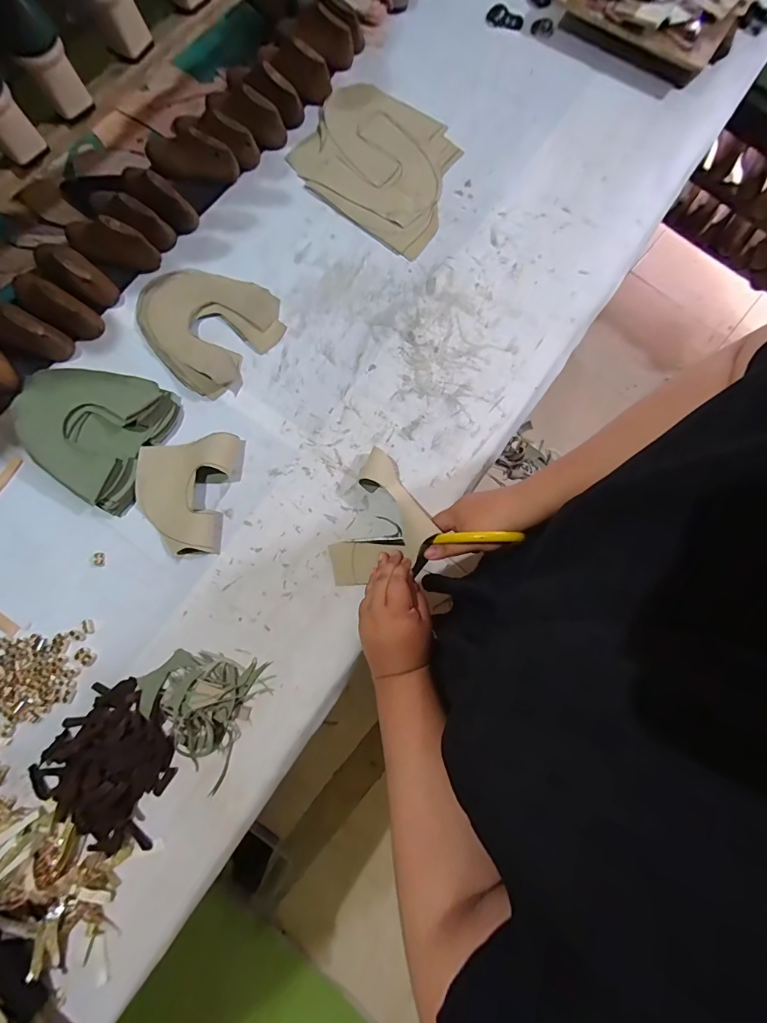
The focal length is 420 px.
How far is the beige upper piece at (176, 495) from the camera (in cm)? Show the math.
Endpoints: (216, 433), (216, 554)
Real span ≈ 15.5 cm
Apparent span = 554 - 433 = 121 px
Depth = focal length × real span / apparent span = 420 × 15.5 / 121 = 53.8 cm
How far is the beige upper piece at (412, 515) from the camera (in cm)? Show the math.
Endpoints: (390, 457), (337, 586)
Real span ≈ 17.4 cm
Apparent span = √((390 - 337)² + (586 - 457)²) = 139 px
Depth = focal length × real span / apparent span = 420 × 17.4 / 139 = 52.6 cm
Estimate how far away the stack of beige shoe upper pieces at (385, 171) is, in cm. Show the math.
Endpoints: (300, 142), (432, 237)
Real span ≈ 25.1 cm
Apparent span = √((432 - 300)² + (237 - 142)²) = 163 px
Depth = focal length × real span / apparent span = 420 × 25.1 / 163 = 64.7 cm
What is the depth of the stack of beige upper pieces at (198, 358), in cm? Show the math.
Endpoints: (144, 286), (240, 380)
Real span ≈ 18.7 cm
Apparent span = √((240 - 144)² + (380 - 286)²) = 134 px
Depth = focal length × real span / apparent span = 420 × 18.7 / 134 = 58.6 cm
